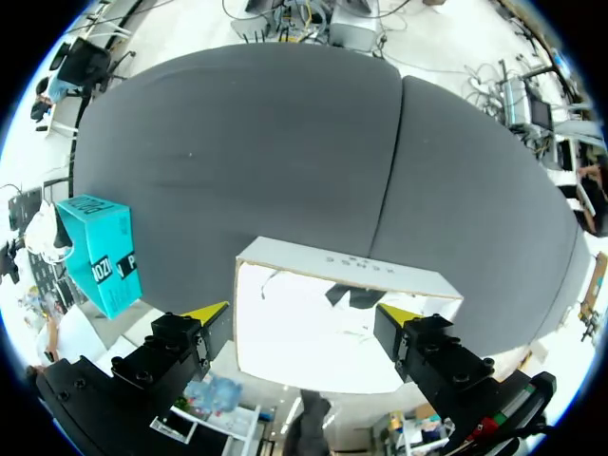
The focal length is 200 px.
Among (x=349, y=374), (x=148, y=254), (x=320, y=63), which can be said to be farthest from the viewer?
(x=148, y=254)

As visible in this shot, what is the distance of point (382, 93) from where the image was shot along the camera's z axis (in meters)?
0.274

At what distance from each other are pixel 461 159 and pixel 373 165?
194mm

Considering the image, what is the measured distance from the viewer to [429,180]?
30.5cm

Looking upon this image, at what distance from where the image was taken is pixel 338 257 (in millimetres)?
332

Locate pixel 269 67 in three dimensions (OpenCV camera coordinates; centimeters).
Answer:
(-6.6, -31.0, 27.8)

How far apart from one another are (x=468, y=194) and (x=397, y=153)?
181 mm

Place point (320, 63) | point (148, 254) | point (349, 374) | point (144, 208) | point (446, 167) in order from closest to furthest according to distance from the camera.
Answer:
1. point (320, 63)
2. point (446, 167)
3. point (349, 374)
4. point (144, 208)
5. point (148, 254)

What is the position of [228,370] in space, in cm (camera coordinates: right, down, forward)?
(-78.4, 142.4, 160.8)

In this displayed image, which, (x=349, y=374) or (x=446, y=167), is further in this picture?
(x=349, y=374)

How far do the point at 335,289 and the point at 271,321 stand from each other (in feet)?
0.384

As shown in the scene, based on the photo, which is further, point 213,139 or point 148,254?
point 148,254

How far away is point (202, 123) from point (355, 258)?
391mm

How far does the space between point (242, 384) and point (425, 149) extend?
7.933 ft

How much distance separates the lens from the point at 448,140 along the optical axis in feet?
0.913

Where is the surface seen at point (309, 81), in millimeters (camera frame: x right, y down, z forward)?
(9, -269, 281)

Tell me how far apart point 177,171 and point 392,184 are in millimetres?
424

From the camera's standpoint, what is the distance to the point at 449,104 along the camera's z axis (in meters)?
0.257

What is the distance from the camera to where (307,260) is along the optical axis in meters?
0.300

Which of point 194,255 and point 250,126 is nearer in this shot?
point 250,126

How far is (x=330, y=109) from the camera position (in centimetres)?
29.3

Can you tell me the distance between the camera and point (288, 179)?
1.090 feet

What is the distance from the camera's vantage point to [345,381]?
1.073ft
